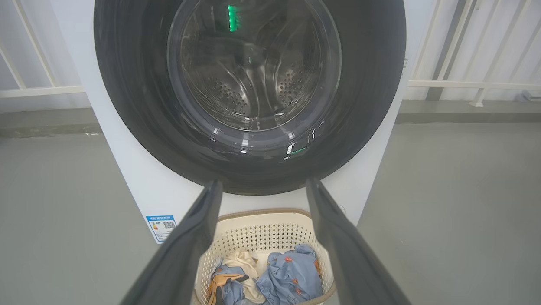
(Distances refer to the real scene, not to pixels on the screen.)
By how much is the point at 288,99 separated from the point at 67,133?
1.34m

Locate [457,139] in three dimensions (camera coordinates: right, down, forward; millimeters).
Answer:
(1016, -72, 1143)

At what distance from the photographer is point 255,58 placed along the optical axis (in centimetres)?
39.8

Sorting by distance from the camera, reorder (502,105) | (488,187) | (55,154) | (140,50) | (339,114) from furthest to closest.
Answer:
(502,105)
(55,154)
(488,187)
(339,114)
(140,50)

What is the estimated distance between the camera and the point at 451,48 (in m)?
1.17

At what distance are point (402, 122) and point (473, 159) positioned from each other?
0.42 m

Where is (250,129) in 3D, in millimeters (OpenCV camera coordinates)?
(-43, -50, 468)

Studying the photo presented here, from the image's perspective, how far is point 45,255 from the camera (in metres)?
0.56

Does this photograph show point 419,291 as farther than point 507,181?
No

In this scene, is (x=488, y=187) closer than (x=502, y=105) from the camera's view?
Yes

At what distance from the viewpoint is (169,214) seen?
526 millimetres

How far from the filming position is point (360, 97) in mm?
371

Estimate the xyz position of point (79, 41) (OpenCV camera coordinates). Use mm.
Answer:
(-291, -168, 307)

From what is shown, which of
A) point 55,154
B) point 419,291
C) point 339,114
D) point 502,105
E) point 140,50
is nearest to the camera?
point 140,50

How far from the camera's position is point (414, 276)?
1.738 feet

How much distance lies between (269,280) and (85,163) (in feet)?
3.19

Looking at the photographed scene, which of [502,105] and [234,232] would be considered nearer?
[234,232]

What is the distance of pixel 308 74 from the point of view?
16.21 inches

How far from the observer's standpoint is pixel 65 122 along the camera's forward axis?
3.621 feet

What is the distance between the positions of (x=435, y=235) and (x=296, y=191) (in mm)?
466

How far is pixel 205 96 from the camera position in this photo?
1.379 ft

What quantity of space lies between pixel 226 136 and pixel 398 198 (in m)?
0.66

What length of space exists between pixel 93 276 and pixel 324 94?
2.289ft
